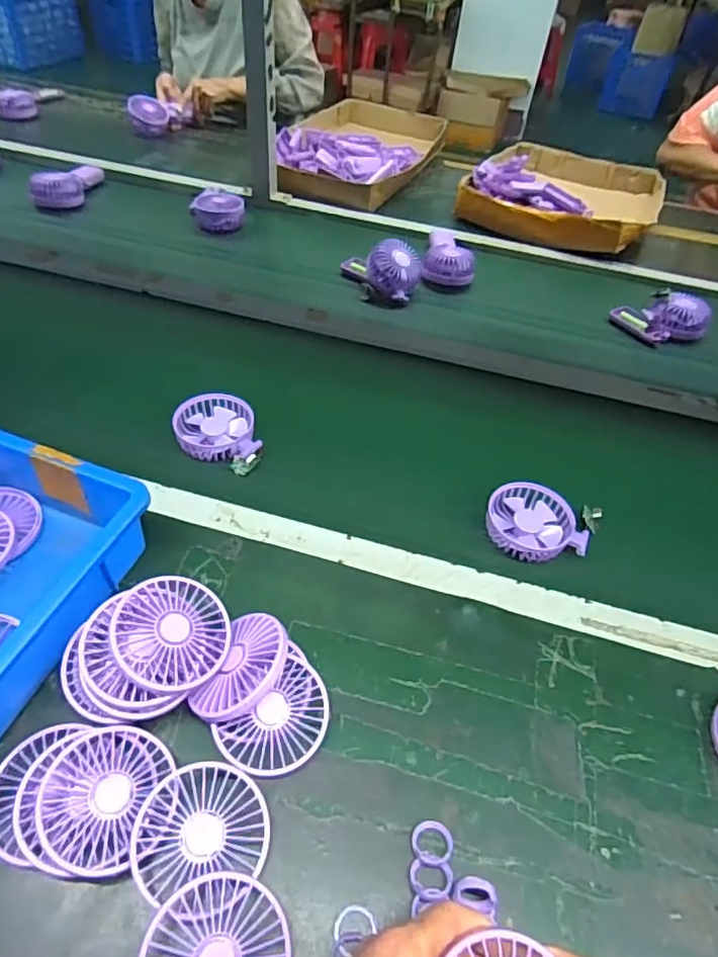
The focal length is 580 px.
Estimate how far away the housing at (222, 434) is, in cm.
66.6
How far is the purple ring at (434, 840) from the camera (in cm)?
40.2
